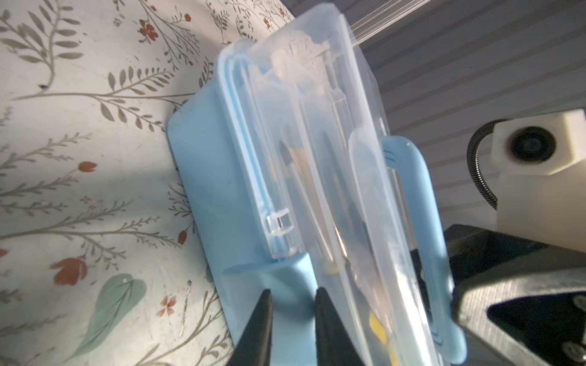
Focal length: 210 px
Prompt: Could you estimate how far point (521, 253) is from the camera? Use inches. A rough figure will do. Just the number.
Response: 5

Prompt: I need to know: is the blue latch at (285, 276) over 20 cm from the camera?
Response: no

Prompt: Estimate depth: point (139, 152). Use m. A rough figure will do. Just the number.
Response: 0.13

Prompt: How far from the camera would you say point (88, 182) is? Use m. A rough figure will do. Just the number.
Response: 0.10

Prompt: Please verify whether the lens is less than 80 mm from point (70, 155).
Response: no

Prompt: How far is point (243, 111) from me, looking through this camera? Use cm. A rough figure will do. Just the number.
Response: 10

